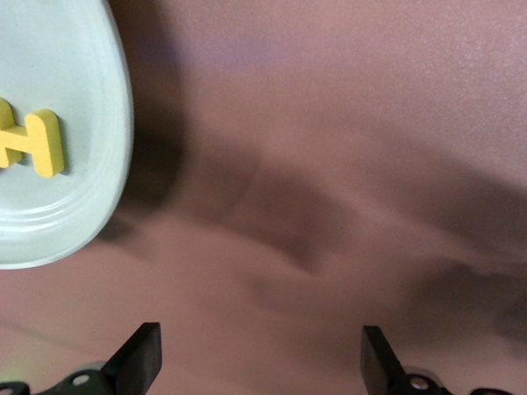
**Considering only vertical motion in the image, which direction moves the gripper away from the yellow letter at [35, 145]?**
Down

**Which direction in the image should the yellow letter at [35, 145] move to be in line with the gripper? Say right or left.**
Right

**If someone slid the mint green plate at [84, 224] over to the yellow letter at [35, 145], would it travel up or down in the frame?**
Up

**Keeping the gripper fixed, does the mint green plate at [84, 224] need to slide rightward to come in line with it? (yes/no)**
Yes

